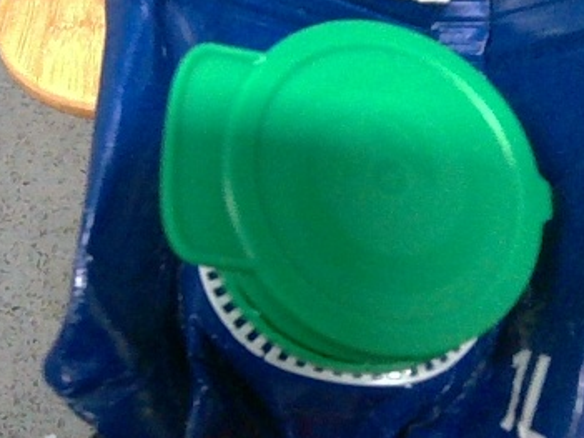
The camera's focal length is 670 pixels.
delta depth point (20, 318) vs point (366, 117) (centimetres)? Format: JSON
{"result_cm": 18.8}
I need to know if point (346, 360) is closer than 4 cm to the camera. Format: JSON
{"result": false}
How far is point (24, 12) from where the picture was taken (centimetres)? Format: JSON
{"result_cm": 32.1}
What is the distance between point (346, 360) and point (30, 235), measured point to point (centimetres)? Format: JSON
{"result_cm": 23.7}
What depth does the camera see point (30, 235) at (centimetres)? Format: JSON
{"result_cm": 26.8}
